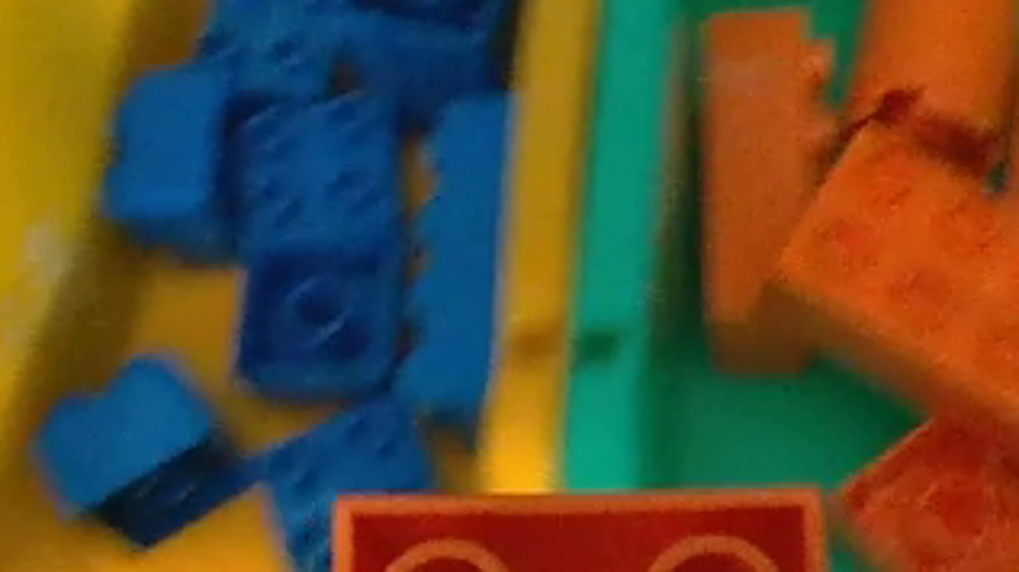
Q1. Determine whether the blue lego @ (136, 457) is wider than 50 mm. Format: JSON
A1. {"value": false}

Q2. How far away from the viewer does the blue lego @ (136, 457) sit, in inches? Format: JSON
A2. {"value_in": 9.1}

